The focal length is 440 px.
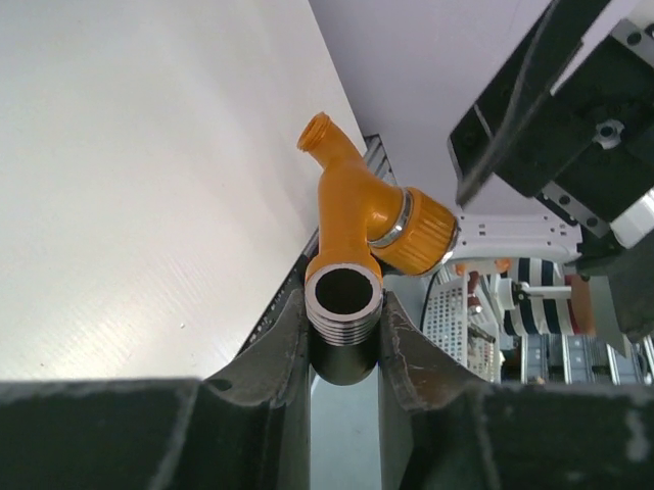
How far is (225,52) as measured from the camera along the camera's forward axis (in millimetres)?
504

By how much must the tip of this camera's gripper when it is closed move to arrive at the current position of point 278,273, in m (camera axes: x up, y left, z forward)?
(-0.016, 0.065, 0.385)

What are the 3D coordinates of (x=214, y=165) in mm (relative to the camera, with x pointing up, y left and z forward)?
(83, 117, 465)

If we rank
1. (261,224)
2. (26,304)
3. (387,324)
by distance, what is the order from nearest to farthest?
(387,324)
(26,304)
(261,224)

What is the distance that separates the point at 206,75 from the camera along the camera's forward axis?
1.554 feet

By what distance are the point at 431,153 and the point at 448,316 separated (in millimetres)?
328

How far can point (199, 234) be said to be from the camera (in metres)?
0.44

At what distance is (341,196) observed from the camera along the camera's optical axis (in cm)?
18.2

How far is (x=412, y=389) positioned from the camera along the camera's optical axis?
0.07 metres

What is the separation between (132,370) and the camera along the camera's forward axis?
356 millimetres

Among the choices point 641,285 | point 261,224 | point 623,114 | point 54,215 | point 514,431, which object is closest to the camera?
point 514,431

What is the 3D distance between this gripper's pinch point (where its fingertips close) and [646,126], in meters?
0.18

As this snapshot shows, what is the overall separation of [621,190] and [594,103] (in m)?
0.05

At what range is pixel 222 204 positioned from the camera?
1.534 ft

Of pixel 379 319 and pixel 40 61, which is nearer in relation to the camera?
pixel 379 319

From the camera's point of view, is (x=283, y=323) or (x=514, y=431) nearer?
(x=514, y=431)

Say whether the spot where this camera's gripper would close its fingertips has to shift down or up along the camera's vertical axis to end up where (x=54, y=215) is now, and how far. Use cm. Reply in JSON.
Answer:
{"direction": "up", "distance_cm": 3.9}

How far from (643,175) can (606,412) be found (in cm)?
24.8

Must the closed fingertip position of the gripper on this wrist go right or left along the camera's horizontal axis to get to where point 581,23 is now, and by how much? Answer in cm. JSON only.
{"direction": "right", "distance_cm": 10.8}

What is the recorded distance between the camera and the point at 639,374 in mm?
3713

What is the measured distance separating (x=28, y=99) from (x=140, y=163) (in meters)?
0.09

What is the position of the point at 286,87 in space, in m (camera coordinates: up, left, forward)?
(0.215, 0.054, 0.603)

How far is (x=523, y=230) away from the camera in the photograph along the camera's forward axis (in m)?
0.55

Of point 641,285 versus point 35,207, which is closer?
point 641,285

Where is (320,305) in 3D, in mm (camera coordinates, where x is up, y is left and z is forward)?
(-17, 2, 124)

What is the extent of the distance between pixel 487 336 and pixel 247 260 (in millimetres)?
766
